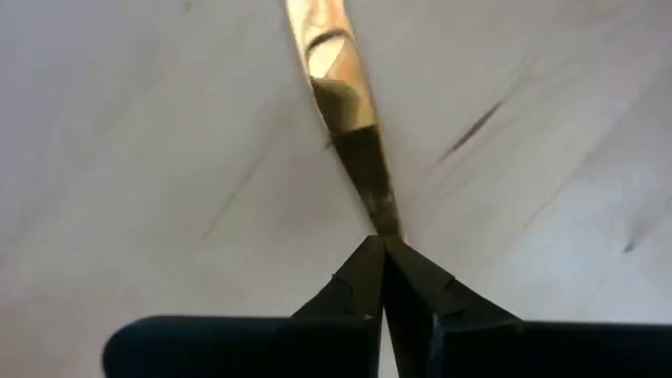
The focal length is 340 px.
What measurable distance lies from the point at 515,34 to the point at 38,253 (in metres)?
0.18

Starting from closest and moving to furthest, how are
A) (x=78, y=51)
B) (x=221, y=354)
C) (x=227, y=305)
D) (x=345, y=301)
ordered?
(x=221, y=354), (x=345, y=301), (x=78, y=51), (x=227, y=305)

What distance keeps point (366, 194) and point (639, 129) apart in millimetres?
115

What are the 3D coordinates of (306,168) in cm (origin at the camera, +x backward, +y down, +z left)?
(-11.9, -0.8, 1.1)

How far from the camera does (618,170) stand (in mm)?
138

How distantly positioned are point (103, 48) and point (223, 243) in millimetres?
71

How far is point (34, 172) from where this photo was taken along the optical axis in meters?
0.11

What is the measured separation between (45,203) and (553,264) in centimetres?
19.0

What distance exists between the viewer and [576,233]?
141 mm

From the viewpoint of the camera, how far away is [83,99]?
0.10 metres

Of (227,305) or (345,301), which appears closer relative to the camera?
(345,301)

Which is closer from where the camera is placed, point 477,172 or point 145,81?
point 145,81

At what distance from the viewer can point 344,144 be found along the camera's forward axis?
0.388 ft

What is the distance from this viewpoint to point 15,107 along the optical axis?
103 millimetres

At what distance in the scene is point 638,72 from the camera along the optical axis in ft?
0.43

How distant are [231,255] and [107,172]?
4.8 centimetres

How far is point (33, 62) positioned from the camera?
0.10 meters

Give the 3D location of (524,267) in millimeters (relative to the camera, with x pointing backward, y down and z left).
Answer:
(-140, 31, -77)

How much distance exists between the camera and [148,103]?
10.8cm

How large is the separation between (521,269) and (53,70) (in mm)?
180

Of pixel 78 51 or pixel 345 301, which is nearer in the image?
pixel 345 301

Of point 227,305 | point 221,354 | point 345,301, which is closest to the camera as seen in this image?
point 221,354

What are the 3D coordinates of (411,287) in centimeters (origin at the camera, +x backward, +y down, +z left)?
(-6.8, 1.9, -1.5)
